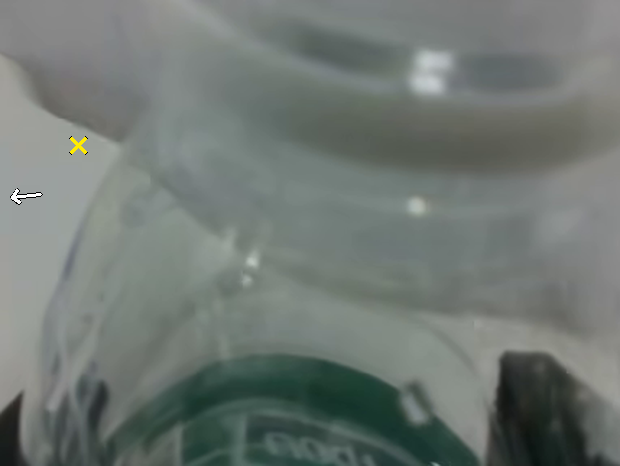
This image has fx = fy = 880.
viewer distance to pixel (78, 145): 38.2 cm
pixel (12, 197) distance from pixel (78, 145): 3.7 cm
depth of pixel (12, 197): 36.5 cm
